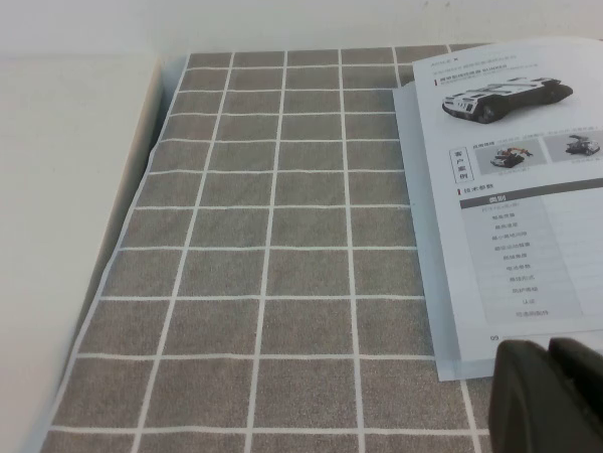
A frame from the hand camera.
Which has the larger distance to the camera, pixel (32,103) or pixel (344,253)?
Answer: pixel (32,103)
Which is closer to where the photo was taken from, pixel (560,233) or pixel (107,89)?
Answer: pixel (560,233)
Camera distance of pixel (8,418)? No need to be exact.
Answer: 28 centimetres
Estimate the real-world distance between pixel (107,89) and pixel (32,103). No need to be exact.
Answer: 6 centimetres
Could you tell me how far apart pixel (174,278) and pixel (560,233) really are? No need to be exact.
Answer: 22 centimetres
